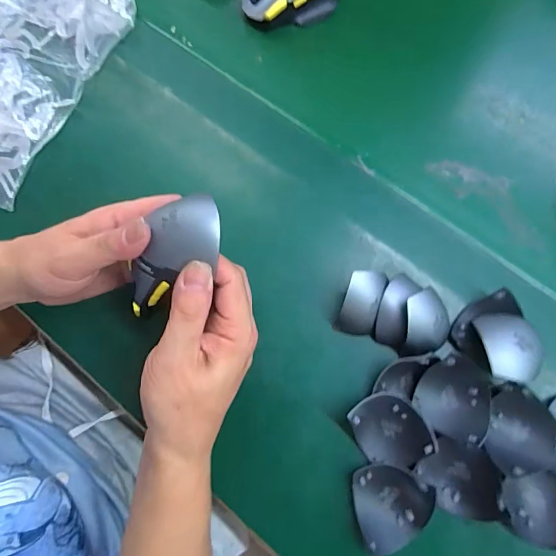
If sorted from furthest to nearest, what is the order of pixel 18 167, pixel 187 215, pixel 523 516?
1. pixel 18 167
2. pixel 523 516
3. pixel 187 215

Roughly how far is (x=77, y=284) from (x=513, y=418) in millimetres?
337

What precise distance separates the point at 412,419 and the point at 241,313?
0.553 ft

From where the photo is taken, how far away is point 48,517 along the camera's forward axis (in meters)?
0.333

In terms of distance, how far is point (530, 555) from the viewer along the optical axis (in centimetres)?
30.1

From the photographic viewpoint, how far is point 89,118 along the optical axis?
408 millimetres

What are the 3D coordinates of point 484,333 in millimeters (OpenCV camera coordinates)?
(169, 44, 304)

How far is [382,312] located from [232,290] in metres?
0.130

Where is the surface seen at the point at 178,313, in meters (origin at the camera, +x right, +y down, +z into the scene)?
(-0.059, 0.020, 0.240)

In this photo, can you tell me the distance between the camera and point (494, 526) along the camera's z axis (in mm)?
304

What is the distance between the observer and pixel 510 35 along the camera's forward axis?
1.735ft

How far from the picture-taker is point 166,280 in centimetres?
25.6

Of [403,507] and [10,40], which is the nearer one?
[403,507]

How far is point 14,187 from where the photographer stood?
386 millimetres

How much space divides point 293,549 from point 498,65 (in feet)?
2.283

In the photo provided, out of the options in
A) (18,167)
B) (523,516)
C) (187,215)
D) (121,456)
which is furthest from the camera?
(121,456)

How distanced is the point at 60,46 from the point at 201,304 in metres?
0.375

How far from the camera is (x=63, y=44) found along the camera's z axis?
420 mm

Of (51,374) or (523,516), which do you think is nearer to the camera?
(523,516)

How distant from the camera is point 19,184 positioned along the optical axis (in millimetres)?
388

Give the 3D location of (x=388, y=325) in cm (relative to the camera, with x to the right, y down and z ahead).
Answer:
(9.2, 3.8, 31.5)

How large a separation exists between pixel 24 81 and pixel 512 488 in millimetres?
578
